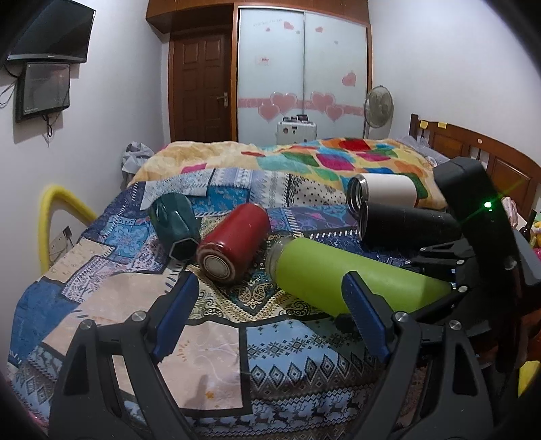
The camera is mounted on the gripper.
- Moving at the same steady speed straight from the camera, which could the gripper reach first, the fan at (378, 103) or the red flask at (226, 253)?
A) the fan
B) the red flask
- B
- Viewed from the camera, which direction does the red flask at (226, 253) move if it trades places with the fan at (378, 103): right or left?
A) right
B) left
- A
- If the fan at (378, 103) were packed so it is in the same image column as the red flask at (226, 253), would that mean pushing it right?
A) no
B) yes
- A
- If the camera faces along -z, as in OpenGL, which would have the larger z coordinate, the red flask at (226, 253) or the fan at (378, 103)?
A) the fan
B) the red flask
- B
